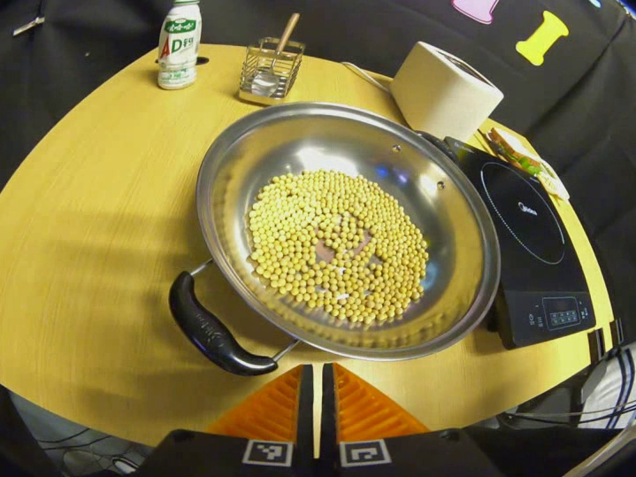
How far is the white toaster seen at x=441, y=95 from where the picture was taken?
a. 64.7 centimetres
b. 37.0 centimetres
b.
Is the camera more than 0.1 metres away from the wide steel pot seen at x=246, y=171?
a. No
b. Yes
b.
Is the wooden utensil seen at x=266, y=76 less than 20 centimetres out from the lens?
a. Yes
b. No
b.
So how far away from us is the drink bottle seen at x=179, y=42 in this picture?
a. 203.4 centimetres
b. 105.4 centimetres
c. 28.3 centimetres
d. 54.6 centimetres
c.
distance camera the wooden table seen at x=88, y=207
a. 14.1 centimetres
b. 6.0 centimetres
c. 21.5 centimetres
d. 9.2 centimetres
c.
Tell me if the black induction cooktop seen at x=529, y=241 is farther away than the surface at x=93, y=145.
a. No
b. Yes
b.
